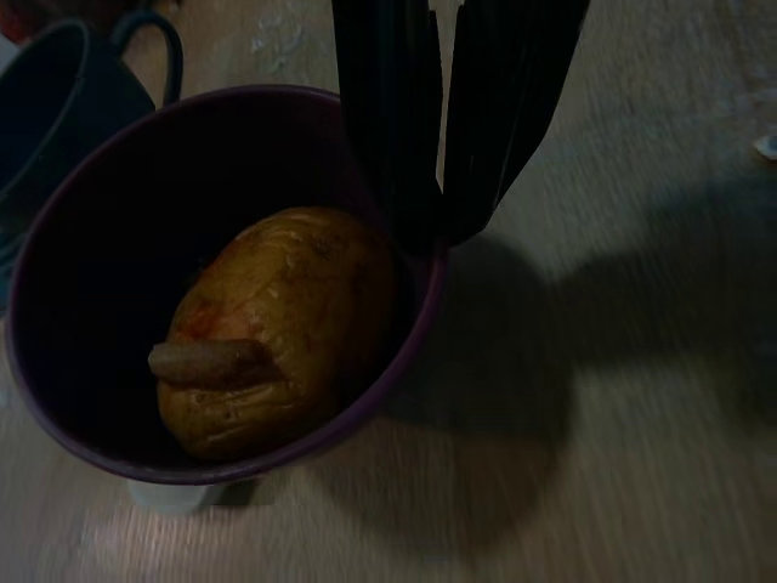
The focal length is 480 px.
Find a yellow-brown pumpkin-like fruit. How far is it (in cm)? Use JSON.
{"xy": [273, 341], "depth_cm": 10.2}
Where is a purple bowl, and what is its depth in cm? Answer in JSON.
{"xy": [73, 402], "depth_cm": 10.3}
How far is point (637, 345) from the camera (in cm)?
11.7
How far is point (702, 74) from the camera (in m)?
0.136
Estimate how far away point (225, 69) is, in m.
0.253
